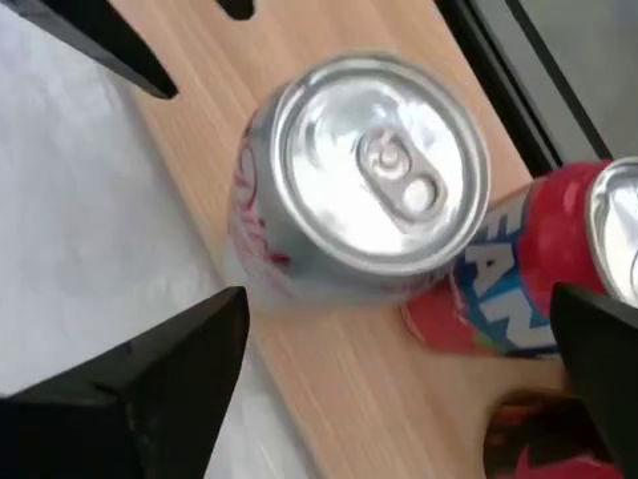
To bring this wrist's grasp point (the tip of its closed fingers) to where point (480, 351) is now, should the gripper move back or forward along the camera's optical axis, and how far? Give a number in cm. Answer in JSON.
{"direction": "forward", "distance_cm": 8.0}

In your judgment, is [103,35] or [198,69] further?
[198,69]

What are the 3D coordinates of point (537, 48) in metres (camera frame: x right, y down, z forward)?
(0.861, -0.752, 1.597)

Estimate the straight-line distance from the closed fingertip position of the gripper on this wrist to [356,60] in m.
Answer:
0.066

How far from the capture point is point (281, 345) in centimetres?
20.8

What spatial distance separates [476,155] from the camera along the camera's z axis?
0.370ft

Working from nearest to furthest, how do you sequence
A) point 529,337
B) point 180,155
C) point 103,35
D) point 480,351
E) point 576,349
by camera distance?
point 576,349 < point 103,35 < point 529,337 < point 480,351 < point 180,155

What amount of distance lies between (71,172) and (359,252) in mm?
209

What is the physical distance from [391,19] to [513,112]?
0.126 metres

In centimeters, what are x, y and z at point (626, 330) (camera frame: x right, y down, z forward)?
(5.7, 1.7, 7.4)

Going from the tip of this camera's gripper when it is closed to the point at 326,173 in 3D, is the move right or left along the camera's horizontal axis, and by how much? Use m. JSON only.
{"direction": "left", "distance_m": 0.019}

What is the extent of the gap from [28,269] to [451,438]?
0.233m

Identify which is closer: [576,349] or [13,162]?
[576,349]

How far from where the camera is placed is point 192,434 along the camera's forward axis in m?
0.080

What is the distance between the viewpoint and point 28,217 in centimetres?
23.5

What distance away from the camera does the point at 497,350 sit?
0.571 feet

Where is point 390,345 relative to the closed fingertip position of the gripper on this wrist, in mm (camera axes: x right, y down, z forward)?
(17, 37, 112)

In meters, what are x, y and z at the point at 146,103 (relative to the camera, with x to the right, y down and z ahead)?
(-0.084, -0.067, 0.219)

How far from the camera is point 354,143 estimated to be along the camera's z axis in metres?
0.106

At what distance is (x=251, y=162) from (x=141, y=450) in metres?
0.064

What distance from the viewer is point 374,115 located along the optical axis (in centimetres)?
11.0

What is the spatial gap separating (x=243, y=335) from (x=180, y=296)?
153 mm

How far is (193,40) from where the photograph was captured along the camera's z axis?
233mm

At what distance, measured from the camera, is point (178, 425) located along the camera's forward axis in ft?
0.247

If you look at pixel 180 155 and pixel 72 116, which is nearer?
pixel 180 155

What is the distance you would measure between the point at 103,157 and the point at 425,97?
0.204 m

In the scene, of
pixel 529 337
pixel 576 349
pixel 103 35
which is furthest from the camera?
pixel 529 337
